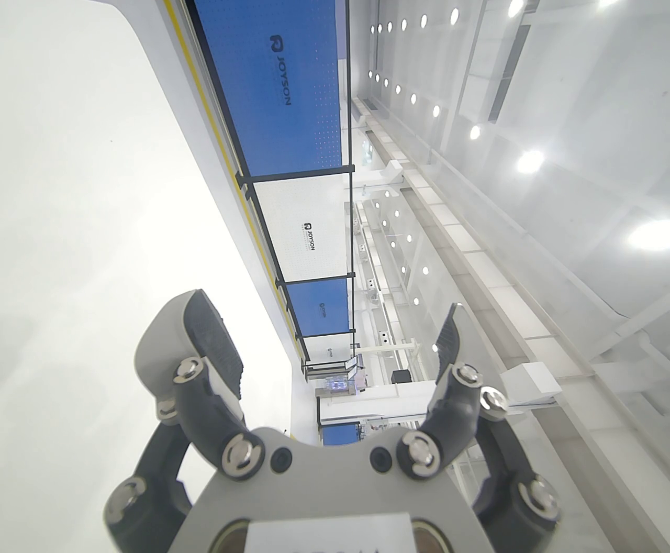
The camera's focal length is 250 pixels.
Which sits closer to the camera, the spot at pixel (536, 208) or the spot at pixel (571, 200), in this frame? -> The spot at pixel (571, 200).
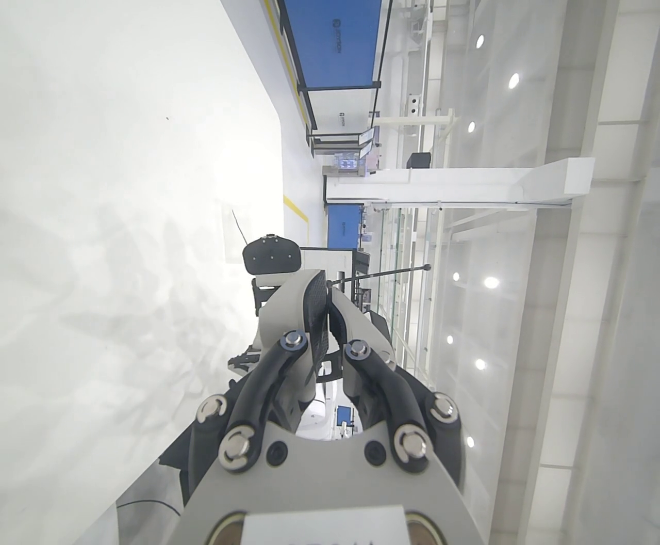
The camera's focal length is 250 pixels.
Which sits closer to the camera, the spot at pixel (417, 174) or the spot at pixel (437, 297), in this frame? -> The spot at pixel (417, 174).
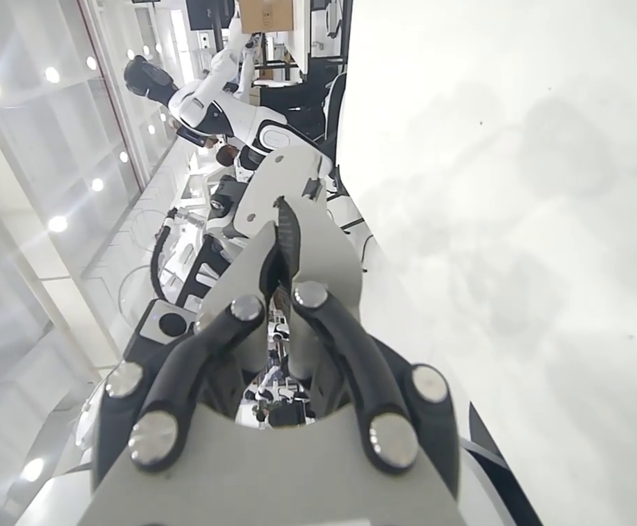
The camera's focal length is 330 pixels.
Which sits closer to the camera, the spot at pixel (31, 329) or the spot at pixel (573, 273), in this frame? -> The spot at pixel (573, 273).
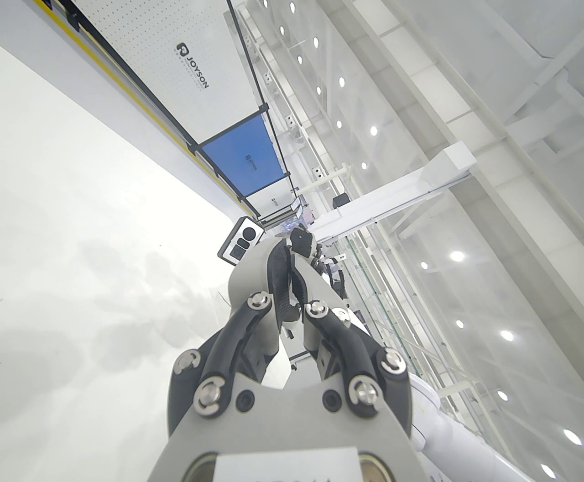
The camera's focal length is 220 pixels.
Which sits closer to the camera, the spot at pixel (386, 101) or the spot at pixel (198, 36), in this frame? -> The spot at pixel (198, 36).
